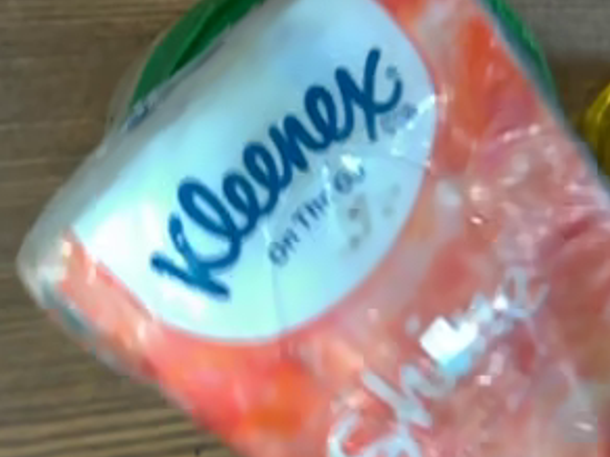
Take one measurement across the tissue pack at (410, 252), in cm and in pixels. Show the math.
Actual span ≈ 5.1 cm
Edge pixels: (224, 437), (556, 108)
Apparent span = √((556 − 224)² + (437 − 108)²) = 467 px
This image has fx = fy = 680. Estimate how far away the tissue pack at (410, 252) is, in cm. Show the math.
Distance = focal length × actual span ÷ apparent span = 680 × 5.1 ÷ 467 = 7.4 cm
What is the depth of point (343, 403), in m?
0.074
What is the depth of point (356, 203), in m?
0.069
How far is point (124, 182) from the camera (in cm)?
6.5
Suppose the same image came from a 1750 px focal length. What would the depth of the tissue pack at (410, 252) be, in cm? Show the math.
Distance = focal length × actual span ÷ apparent span = 1750 × 5.1 ÷ 467 = 19.1 cm
